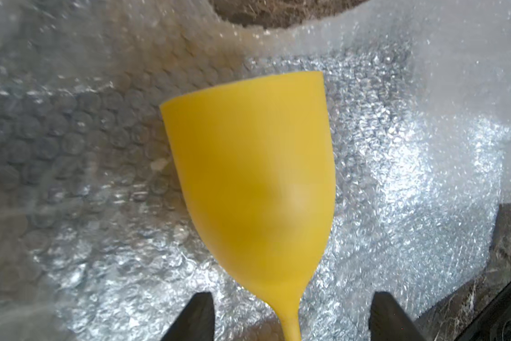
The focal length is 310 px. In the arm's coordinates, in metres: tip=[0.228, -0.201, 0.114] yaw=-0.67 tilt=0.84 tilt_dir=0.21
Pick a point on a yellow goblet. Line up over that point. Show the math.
Yellow goblet: pixel (247, 131)
Spot straight below the gripper: (224, 271)
Gap right in the picture: about -0.004 m
Gap up in the picture: about 0.055 m
Picture right, in the arm's axes = (cos(yaw), sin(yaw)) = (cos(-0.67), sin(-0.67)) = (0.784, -0.621)
Picture up, in the arm's axes = (-sin(yaw), cos(yaw)) = (0.621, 0.784)
Move = gap right * picture right + gap up * picture up = -0.004 * (0.784, -0.621) + 0.055 * (0.621, 0.784) = (0.031, 0.046) m
Target = tip + move = (0.228, -0.201) + (0.031, 0.046) = (0.259, -0.155) m
Distance to move = sqrt(0.031^2 + 0.046^2) = 0.055 m
Already lined up (within 0.02 m)? 0.055 >= 0.02, so no
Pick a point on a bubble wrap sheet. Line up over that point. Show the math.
Bubble wrap sheet: pixel (90, 34)
Spot straight below the gripper: (224, 271)
Gap right in the picture: about -0.056 m
Gap up in the picture: about 0.108 m
Picture right, in the arm's axes = (cos(yaw), sin(yaw)) = (cos(-0.67), sin(-0.67)) = (0.784, -0.621)
Picture up, in the arm's axes = (-sin(yaw), cos(yaw)) = (0.621, 0.784)
Move = gap right * picture right + gap up * picture up = -0.056 * (0.784, -0.621) + 0.108 * (0.621, 0.784) = (0.023, 0.119) m
Target = tip + move = (0.228, -0.201) + (0.023, 0.119) = (0.251, -0.082) m
Distance to move = sqrt(0.023^2 + 0.119^2) = 0.121 m
Already lined up (within 0.02 m)? 0.121 >= 0.02, so no
